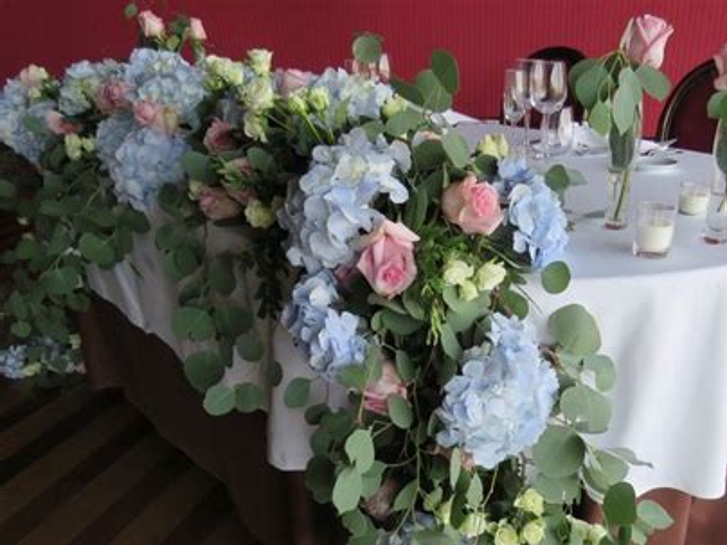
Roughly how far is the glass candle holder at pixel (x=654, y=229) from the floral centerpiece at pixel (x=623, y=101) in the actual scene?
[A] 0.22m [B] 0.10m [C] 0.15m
[A] 0.22m
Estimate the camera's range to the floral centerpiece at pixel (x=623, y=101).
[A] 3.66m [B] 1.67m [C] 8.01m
[B] 1.67m
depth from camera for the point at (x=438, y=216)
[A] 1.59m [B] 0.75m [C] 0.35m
[A] 1.59m
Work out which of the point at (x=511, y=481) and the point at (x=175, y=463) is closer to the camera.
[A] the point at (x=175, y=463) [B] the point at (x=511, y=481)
[B] the point at (x=511, y=481)
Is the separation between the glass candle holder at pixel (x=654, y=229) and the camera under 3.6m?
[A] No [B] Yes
[B] Yes
